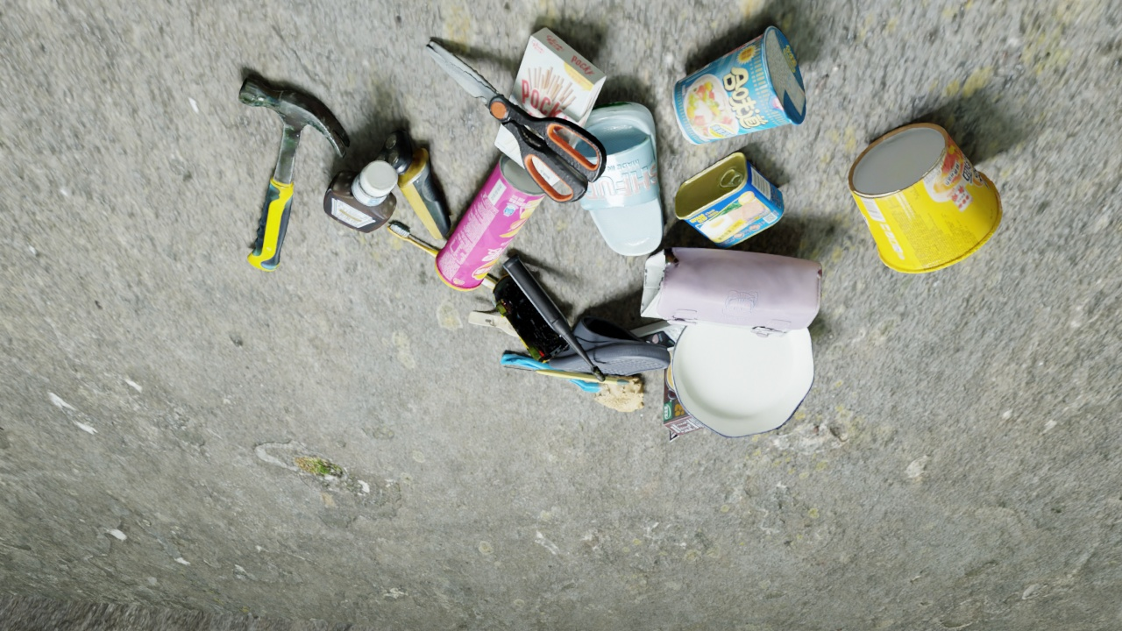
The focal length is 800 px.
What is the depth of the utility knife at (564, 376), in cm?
125.2
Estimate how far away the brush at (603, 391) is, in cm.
131.9
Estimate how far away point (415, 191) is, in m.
0.955
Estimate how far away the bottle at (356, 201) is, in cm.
94.5
